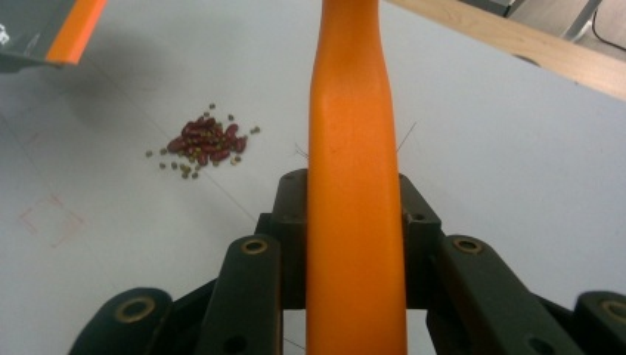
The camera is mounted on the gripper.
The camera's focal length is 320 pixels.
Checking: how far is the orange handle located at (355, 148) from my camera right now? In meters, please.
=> It's about 0.081 m away.
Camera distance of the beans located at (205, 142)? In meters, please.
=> Its depth is about 0.259 m.
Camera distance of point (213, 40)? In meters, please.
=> I'd say 0.345 m.
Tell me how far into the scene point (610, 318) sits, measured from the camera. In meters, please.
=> I'd estimate 0.054 m.
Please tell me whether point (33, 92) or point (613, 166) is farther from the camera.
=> Probably point (33, 92).
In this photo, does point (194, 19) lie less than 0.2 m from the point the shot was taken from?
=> No.
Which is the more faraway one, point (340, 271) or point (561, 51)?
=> Point (561, 51) is deeper.
